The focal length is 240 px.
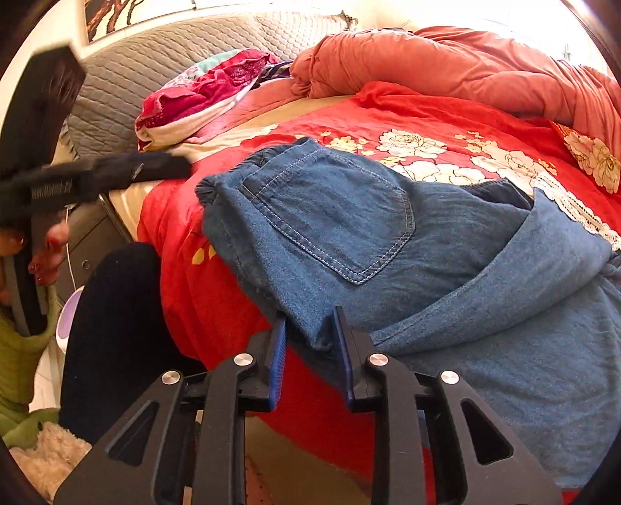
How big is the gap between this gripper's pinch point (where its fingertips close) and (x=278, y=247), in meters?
0.046

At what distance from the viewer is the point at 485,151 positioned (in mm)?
280

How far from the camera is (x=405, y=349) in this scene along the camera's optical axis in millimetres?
104

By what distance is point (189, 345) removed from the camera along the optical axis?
0.191 meters

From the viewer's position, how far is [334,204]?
16.6 cm

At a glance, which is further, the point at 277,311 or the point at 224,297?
the point at 224,297

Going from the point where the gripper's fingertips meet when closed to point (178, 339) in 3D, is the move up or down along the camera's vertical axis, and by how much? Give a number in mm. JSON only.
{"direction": "down", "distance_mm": 43}

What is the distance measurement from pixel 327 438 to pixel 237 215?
0.147 m

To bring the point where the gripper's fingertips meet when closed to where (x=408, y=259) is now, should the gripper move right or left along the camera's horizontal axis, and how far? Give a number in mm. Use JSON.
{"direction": "right", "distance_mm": 59}

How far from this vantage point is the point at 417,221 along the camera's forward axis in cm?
15.1

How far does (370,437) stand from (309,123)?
475 mm

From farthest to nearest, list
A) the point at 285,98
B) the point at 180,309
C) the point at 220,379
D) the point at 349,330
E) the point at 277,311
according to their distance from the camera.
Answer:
the point at 285,98
the point at 180,309
the point at 277,311
the point at 349,330
the point at 220,379

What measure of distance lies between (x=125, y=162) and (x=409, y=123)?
18.67 inches

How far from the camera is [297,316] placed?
111mm

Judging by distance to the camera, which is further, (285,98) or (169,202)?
(285,98)

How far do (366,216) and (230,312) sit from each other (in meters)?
0.120

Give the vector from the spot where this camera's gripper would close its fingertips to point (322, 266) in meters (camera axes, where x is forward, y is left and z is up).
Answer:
(0.011, -0.007, 0.030)

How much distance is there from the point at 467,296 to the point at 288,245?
109 millimetres

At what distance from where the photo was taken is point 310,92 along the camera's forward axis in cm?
75.1

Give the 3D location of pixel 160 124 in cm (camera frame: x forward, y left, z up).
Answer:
(49.0, 40.5, 36.1)

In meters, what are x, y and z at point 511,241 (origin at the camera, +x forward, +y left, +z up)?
(0.115, -0.135, 0.009)

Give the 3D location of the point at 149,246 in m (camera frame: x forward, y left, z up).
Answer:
(0.238, 0.188, 0.011)

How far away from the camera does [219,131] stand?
60.7cm

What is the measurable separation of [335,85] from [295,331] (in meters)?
0.843

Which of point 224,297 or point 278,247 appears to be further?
point 224,297

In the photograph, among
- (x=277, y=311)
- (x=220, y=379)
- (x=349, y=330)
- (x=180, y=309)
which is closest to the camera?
(x=220, y=379)

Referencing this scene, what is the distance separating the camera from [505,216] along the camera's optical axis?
121 mm
